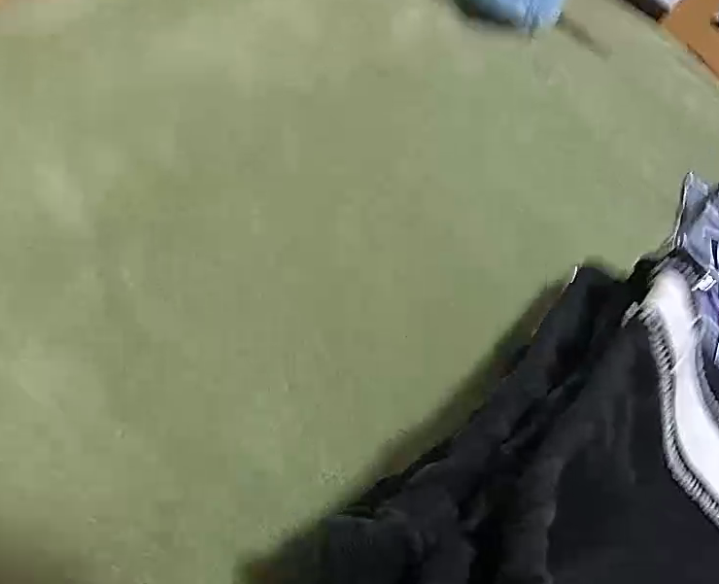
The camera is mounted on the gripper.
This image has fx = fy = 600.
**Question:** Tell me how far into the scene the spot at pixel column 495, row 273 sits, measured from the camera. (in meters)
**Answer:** 0.222

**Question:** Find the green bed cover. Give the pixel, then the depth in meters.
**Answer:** column 35, row 284, 0.129 meters

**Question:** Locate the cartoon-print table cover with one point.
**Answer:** not visible

